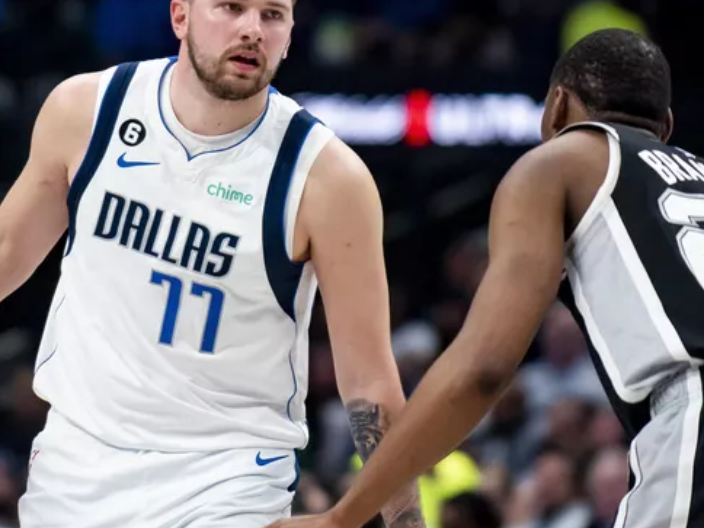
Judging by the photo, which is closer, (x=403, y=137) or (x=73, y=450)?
(x=73, y=450)

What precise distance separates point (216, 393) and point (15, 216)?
101 cm

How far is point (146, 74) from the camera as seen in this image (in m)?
11.1

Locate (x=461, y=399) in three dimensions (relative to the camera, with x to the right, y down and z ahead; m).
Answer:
(0.25, 0.31, 8.69)

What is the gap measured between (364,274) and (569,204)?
1551 millimetres

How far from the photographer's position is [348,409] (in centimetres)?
1037

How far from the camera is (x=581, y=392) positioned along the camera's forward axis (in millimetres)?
25396

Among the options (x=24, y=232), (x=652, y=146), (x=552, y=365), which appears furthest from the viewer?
(x=552, y=365)

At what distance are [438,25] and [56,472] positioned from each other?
21122mm

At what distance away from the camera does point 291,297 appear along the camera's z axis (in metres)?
10.5

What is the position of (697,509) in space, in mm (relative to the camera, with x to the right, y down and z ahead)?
(759, 540, 8378)

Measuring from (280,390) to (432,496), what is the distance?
37.2ft

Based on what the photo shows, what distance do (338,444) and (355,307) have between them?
51.1ft

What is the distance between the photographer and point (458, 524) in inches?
699

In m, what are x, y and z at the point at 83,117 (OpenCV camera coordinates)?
(-0.76, -0.42, 10.84)

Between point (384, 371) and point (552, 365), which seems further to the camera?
point (552, 365)

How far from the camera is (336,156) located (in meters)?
10.6

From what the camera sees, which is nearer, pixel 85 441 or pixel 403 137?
pixel 85 441

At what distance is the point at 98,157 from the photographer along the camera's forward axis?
10747 millimetres

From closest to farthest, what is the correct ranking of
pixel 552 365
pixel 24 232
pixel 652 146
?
1. pixel 652 146
2. pixel 24 232
3. pixel 552 365

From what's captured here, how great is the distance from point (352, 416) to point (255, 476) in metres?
0.33

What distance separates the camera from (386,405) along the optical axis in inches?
408

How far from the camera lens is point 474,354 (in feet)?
28.6
